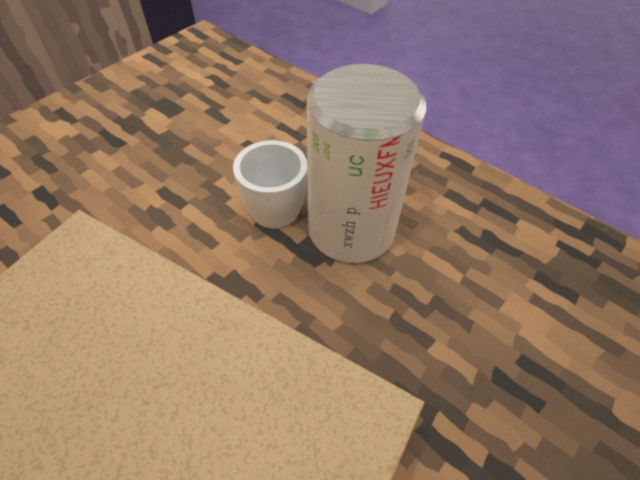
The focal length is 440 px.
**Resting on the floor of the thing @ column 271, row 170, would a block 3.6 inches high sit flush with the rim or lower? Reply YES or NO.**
NO

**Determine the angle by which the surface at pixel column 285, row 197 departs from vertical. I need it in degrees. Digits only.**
2

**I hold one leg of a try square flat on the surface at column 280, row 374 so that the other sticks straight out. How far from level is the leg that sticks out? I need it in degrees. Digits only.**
90

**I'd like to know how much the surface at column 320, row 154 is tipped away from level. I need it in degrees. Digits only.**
90

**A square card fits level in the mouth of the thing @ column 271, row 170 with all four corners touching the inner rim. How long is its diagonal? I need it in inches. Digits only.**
1.7

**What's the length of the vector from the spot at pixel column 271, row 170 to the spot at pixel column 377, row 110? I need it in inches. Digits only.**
5.2

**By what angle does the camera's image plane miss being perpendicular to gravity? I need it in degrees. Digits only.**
37

